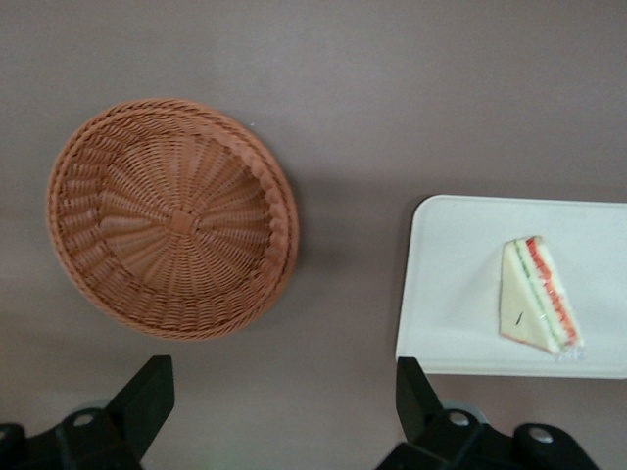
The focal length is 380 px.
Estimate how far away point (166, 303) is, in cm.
50.7
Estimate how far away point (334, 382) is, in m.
0.573
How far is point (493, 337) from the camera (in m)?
0.551
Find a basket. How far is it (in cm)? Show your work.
Position in the image: (172, 220)
Edges: (48, 219), (297, 219)
Size in the image = 297 - 48 = 249 px
Actual size: about 28.8 cm
Depth = focal length * actual size / size in the image = 380 * 28.8 / 249 = 44.0 cm
